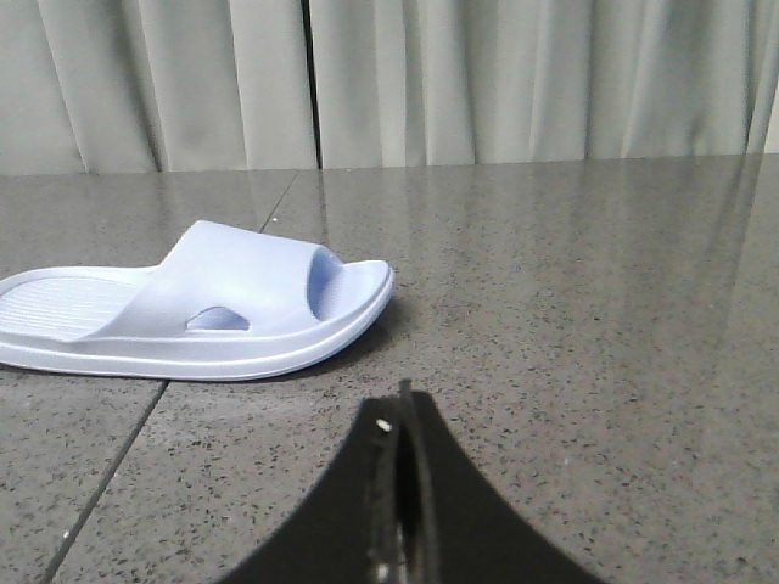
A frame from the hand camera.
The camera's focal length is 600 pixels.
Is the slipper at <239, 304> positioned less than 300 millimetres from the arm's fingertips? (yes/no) Yes.
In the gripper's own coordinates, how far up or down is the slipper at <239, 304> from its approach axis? 50 millimetres down.
